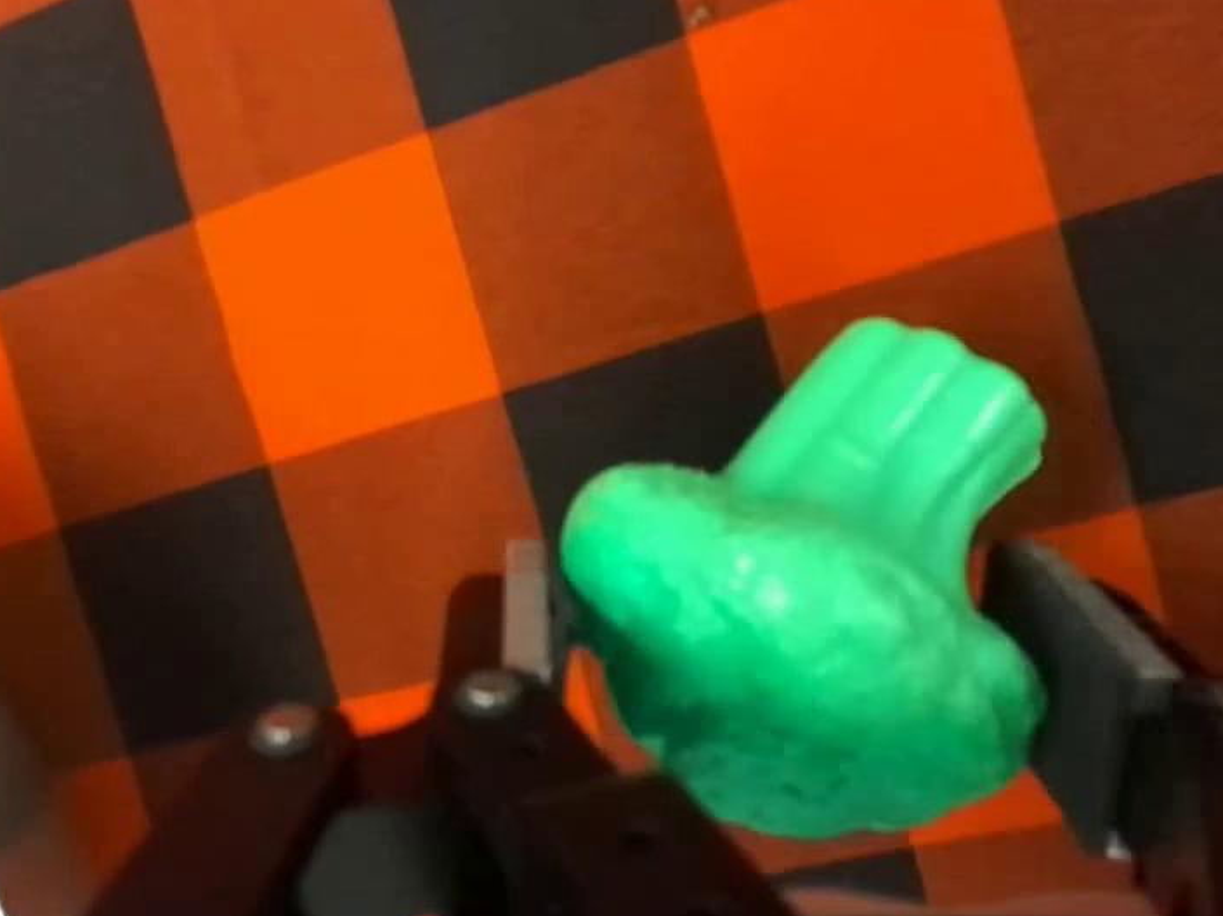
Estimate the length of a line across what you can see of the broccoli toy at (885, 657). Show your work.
Physical size ~ 4.8 cm
Edge pixels: (753, 432), (971, 803)
Size in pixels = sqrt((971 - 753)**2 + (803 - 432)**2) = 430 px
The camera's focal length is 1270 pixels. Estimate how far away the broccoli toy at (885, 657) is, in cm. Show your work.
Depth = focal length * physical size / size in pixels = 1270 * 4.8 / 430 = 14.2 cm
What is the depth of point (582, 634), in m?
0.155
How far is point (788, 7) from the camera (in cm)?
17.5
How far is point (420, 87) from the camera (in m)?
0.189
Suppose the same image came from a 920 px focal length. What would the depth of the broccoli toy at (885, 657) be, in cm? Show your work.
Depth = focal length * physical size / size in pixels = 920 * 4.8 / 430 = 10.3 cm
